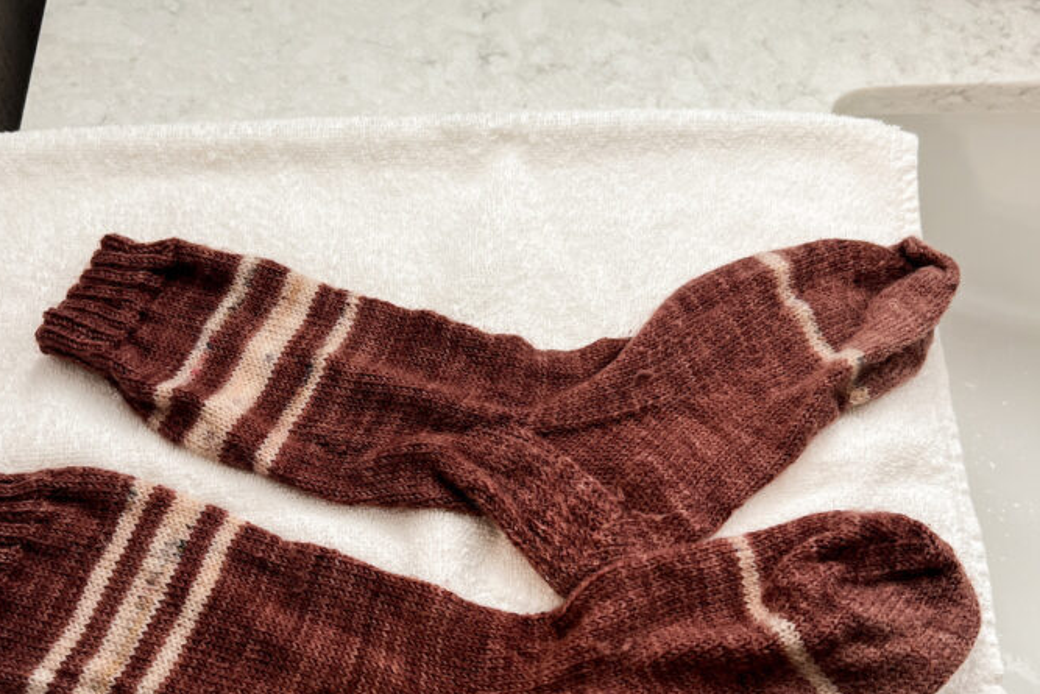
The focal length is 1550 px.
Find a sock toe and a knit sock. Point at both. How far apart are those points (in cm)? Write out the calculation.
Sock toe: pixel (872, 609), depth ~ 49.0 cm
Knit sock: pixel (451, 676), depth ~ 49.4 cm
Difference in the image plane ~ 13.5 cm
Depth difference = 49.4 - 49.0 = 0.4 cm
Straight-line distance = sqrt(difference in the image plane**2 + depth difference**2) = sqrt(13.5**2 + 0.4**2) = 13.5 cm
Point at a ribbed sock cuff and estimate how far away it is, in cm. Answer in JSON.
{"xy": [7, 570], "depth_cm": 50.6}
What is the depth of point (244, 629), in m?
0.50
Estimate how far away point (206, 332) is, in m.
0.54
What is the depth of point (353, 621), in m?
0.50
